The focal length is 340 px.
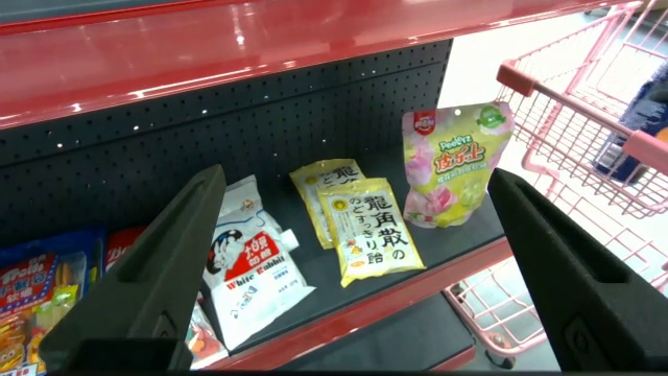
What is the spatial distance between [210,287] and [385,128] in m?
0.446

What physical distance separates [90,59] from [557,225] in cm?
19.7

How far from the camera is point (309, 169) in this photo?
0.669 meters

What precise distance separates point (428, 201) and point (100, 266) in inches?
20.14

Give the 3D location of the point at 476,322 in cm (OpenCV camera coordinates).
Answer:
(35.9, 32.8, 87.3)

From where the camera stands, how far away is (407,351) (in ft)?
2.725

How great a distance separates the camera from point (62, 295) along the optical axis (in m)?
0.462

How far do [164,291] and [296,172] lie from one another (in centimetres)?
58.7

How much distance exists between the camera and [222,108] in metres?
0.539

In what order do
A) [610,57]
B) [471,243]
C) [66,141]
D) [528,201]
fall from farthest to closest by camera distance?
[610,57]
[471,243]
[66,141]
[528,201]

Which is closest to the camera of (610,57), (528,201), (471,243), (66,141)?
(528,201)

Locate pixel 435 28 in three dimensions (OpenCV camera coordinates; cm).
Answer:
(6.2, -10.1, 21.0)

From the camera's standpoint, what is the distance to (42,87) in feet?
0.493

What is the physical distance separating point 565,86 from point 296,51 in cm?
81.9

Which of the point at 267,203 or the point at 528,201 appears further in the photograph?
the point at 267,203

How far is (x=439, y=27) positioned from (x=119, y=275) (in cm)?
21.2

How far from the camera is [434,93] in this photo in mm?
702

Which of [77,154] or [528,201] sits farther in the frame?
[77,154]

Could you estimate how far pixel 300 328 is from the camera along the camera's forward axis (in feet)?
1.575

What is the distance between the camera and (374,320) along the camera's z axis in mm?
533

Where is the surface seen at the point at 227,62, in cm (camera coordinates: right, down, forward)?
(-5.5, -6.7, 17.4)

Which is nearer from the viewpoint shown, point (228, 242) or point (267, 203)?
point (228, 242)

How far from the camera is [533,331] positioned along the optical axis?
0.883 meters
